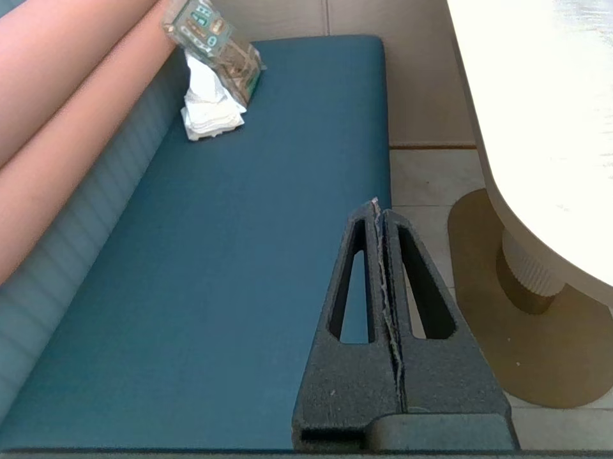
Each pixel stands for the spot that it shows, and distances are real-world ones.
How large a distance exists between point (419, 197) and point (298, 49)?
0.587 meters

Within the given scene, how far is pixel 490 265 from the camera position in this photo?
112.8 cm

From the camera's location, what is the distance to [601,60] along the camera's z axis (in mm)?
476

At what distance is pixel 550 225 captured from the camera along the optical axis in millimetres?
308

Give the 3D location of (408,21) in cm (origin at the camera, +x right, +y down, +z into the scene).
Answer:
(31.5, -63.8, 127.3)

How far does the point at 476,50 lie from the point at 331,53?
0.740m

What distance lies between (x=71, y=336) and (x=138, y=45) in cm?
53.4

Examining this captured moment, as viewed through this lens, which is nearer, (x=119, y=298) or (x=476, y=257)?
(x=119, y=298)

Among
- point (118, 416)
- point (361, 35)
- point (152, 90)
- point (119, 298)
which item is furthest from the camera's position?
point (361, 35)

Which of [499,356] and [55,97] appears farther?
[499,356]

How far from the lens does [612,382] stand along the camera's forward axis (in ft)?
2.911

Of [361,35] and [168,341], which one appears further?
[361,35]

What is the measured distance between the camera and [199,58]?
953mm

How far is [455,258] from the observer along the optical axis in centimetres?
116.0

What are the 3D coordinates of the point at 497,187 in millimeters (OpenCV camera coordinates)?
(161, -36, 343)

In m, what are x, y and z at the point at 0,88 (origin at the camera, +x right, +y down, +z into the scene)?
(-0.377, -0.174, 0.549)

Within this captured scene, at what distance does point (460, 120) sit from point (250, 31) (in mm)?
771

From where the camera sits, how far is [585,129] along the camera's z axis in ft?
1.266

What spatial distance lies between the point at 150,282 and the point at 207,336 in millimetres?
151

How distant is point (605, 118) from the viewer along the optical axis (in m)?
0.397

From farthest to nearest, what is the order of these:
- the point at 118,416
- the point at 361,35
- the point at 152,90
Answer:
the point at 361,35
the point at 152,90
the point at 118,416

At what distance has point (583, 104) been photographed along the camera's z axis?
0.417 metres

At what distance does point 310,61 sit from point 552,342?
37.64 inches
